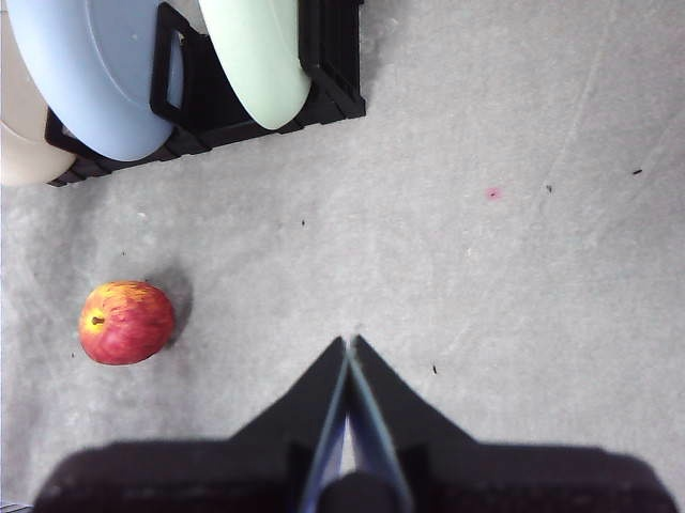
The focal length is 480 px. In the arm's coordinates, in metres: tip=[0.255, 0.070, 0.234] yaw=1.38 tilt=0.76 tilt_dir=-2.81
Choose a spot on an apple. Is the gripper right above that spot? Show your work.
Apple: at (127, 322)
Spot straight below the gripper: (488, 373)
Gap right in the image ≈ -0.283 m
Gap up in the image ≈ 0.042 m
Image right, in the arm's axes = (cos(yaw), sin(yaw)) = (cos(1.38), sin(1.38)) = (0.190, 0.982)
Image up, in the arm's axes = (-sin(yaw), cos(yaw)) = (-0.982, 0.190)
Move = gap right × image right + gap up × image up = -0.283 × (0.190, 0.982) + 0.042 × (-0.982, 0.190) = (-0.095, -0.270) m
New position = tip + move = (0.255, 0.070) + (-0.095, -0.270) = (0.160, -0.200) m
Distance to move = √((-0.095)² + (-0.270)²) = 0.286 m
Lined up (within 0.02 m)? 0.286 ≥ 0.02, so no
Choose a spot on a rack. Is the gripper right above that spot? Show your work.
Rack: at (331, 65)
Spot straight below the gripper: (488, 373)
Gap right in the image ≈ -0.085 m
Gap up in the image ≈ 0.218 m
Image right, in the arm's axes = (cos(yaw), sin(yaw)) = (cos(1.38), sin(1.38)) = (0.190, 0.982)
Image up, in the arm's axes = (-sin(yaw), cos(yaw)) = (-0.982, 0.190)
Move = gap right × image right + gap up × image up = -0.085 × (0.190, 0.982) + 0.218 × (-0.982, 0.190) = (-0.230, -0.042) m
New position = tip + move = (0.255, 0.070) + (-0.230, -0.042) = (0.025, 0.028) m
Distance to move = √((-0.230)² + (-0.042)²) = 0.234 m
Lined up (within 0.02 m)? 0.234 ≥ 0.02, so no
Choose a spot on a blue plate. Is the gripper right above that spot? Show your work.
Blue plate: at (91, 76)
Spot straight below the gripper: (488, 373)
Gap right in the image ≈ -0.239 m
Gap up in the image ≈ 0.204 m
Image right, in the arm's axes = (cos(yaw), sin(yaw)) = (cos(1.38), sin(1.38)) = (0.190, 0.982)
Image up, in the arm's axes = (-sin(yaw), cos(yaw)) = (-0.982, 0.190)
Move = gap right × image right + gap up × image up = -0.239 × (0.190, 0.982) + 0.204 × (-0.982, 0.190) = (-0.246, -0.196) m
New position = tip + move = (0.255, 0.070) + (-0.246, -0.196) = (0.009, -0.126) m
Distance to move = √((-0.246)² + (-0.196)²) = 0.315 m
Lined up (within 0.02 m)? 0.315 ≥ 0.02, so no
